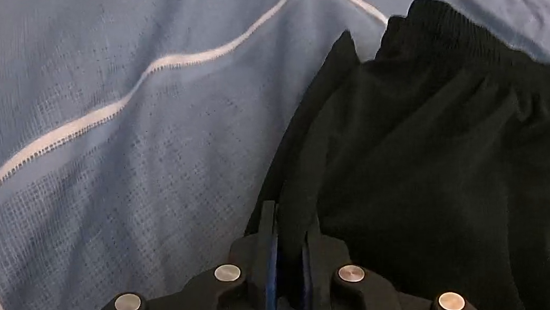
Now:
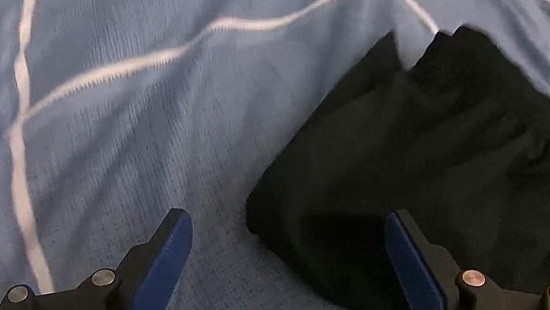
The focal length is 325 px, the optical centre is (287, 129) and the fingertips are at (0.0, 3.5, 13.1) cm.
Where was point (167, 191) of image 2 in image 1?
[140, 258]
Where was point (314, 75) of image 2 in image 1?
[272, 96]
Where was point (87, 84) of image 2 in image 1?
[30, 158]
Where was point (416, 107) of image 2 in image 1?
[386, 100]
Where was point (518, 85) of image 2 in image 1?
[489, 47]
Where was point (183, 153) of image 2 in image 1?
[148, 213]
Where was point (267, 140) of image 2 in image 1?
[238, 176]
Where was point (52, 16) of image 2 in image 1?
out of view
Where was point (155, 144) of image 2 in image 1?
[116, 209]
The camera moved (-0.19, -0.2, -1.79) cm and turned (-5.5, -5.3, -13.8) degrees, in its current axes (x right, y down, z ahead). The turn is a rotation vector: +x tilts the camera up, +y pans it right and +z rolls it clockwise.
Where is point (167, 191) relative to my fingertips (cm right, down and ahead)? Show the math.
Same point in image 1: (140, 258)
Lens distortion: too large to triangulate
Depth by eye: about 13.6 cm
Right of the camera: about -5.4 cm
Down from the camera: about 2.7 cm
Offset = (right, down, depth) - fingertips = (-5.4, 2.7, 13.6) - (0.0, 3.5, 13.1) = (-5.4, -0.8, 0.5) cm
Would the fingertips close on that exact spot? no
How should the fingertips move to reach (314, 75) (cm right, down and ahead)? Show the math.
Same point in image 1: (272, 96)
Lens distortion: small
With the camera's turn undone = (272, 96) rotated by (5.5, 5.3, 13.8) degrees = (314, 65)
Shift in y = 65 - 75 = -10 px
Pixels from centre = 65 - 129 = -64 px
Depth = (focal length * move down - pixels from centre * move ahead) / shift = (325 * (-0.2) - (-64) * (-1.79)) / (-10) = (-65 - 114.56) / (-10) = -179.56 / (-10) = 18.0 cm
Right of the camera = (x - centre x) * depth / focal length = (314 - 287) * 18.0 / 325 = 1.5 cm
Down from the camera = (y - centre y) * depth / focal length = (75 - 129) * 18.0 / 325 = -3.0 cm
Offset = (right, down, depth) - fingertips = (1.5, -3.0, 18.0) - (0.0, 3.5, 13.1) = (1.5, -6.5, 4.9) cm
Would the fingertips close on that exact spot? no
